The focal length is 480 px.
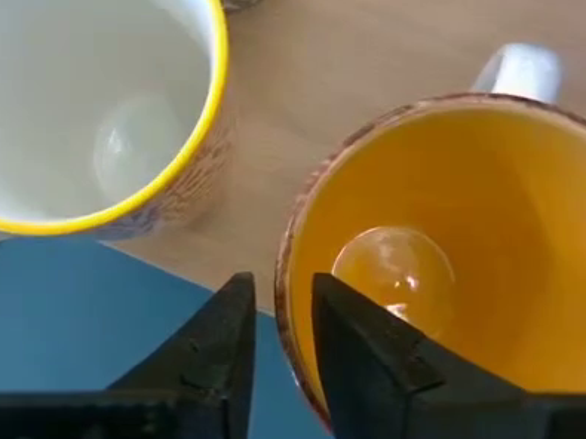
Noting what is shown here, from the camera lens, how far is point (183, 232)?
8.03 inches

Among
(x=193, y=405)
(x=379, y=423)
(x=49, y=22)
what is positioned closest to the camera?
(x=193, y=405)

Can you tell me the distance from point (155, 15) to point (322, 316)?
0.325 ft

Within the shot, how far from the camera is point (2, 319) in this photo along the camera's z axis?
34.5cm

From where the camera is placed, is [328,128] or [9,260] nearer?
[328,128]

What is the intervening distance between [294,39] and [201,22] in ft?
0.34

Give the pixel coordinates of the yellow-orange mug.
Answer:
(503, 264)

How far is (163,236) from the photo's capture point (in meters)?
0.20

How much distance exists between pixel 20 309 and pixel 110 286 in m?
0.07

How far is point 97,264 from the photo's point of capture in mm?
350

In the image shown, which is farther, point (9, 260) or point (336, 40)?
point (9, 260)

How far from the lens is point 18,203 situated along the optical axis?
0.380 feet

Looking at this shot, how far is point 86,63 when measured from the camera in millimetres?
144

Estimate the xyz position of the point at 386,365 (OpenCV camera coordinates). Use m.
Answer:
(0.012, 0.020, 0.067)

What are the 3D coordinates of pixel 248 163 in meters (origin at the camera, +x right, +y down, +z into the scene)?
(-0.020, -0.024, 0.209)

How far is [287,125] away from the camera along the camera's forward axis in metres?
0.21

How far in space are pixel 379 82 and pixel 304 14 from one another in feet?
0.15

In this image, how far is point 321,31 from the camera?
0.22m
